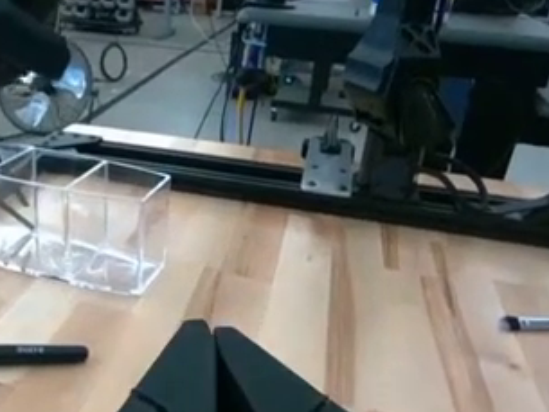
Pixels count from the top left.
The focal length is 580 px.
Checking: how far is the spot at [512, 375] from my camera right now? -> about 39.9 cm
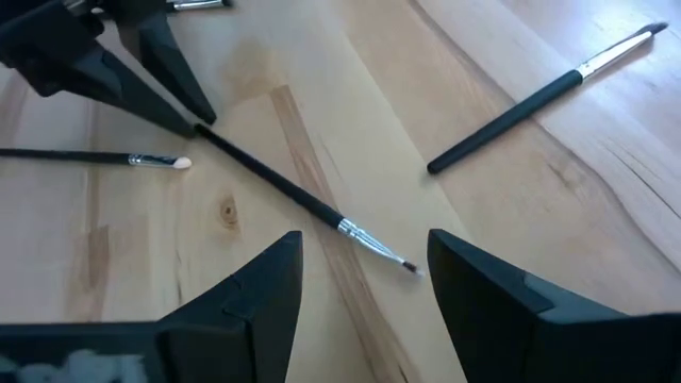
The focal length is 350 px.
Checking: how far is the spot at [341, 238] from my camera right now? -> about 14.4 cm
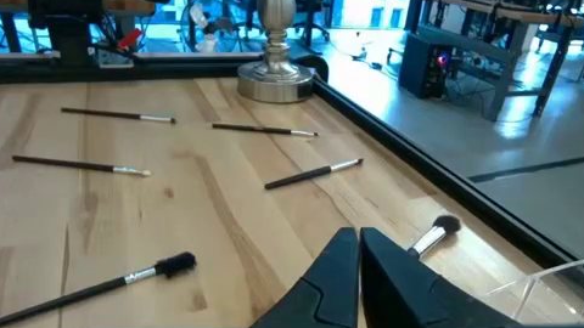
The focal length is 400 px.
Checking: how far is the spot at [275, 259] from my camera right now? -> about 31.5 cm
